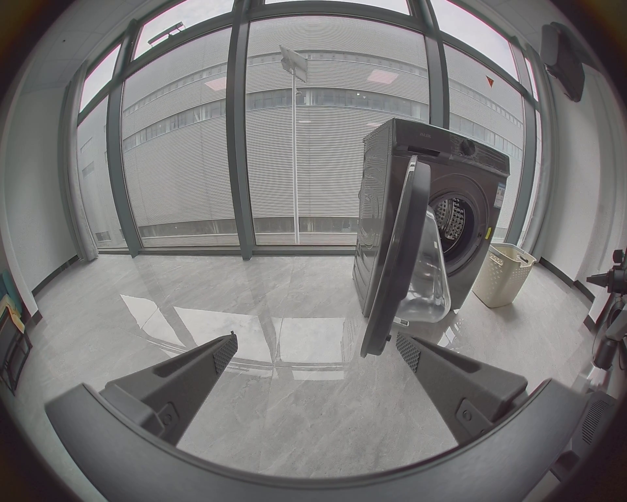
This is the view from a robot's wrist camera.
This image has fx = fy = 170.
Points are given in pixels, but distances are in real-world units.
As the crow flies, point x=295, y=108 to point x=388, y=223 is 106.1 centimetres.
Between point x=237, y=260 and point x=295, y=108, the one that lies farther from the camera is point x=237, y=260.
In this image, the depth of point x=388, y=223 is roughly 55.5 centimetres.
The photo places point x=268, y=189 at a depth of 123.1 centimetres.
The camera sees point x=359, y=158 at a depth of 112.3 centimetres.
